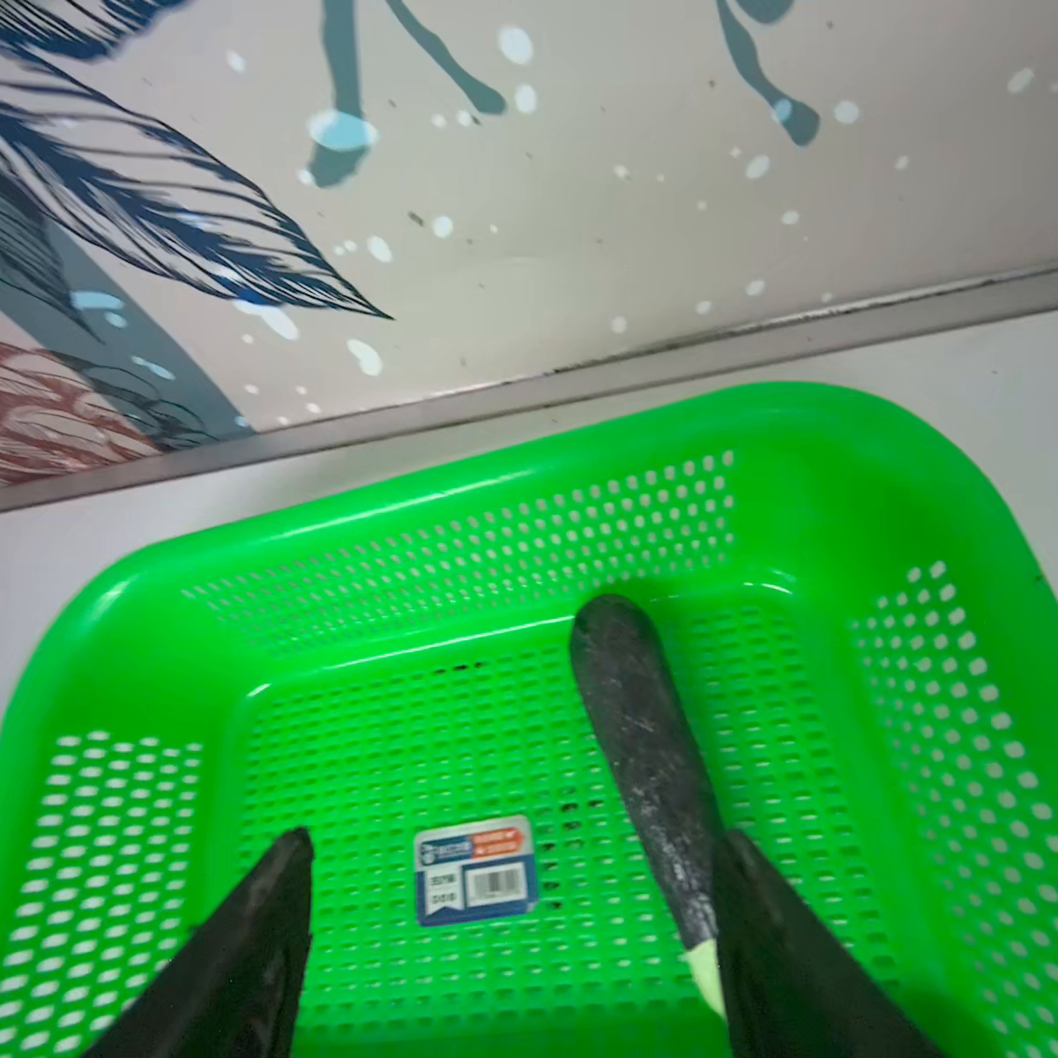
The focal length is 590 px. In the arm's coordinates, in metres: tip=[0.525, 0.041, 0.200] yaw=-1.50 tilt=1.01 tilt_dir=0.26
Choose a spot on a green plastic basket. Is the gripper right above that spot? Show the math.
Green plastic basket: at (312, 666)
Where the gripper would land: (634, 876)
Error right in the picture ≈ -0.162 m
Error up in the picture ≈ 0.091 m
Picture right, in the arm's axes = (cos(yaw), sin(yaw)) = (cos(-1.50), sin(-1.50)) = (0.071, -0.997)
Picture up, in the arm's axes = (-sin(yaw), cos(yaw)) = (0.997, 0.071)
Move = error right × picture right + error up × picture up = -0.162 × (0.071, -0.997) + 0.091 × (0.997, 0.071) = (0.079, 0.168) m
Goal = tip + move = (0.525, 0.041) + (0.079, 0.168) = (0.604, 0.209) m
Distance to move = √(0.079² + 0.168²) = 0.186 m
Lined up (within 0.02 m)? 0.186 ≥ 0.02, so no
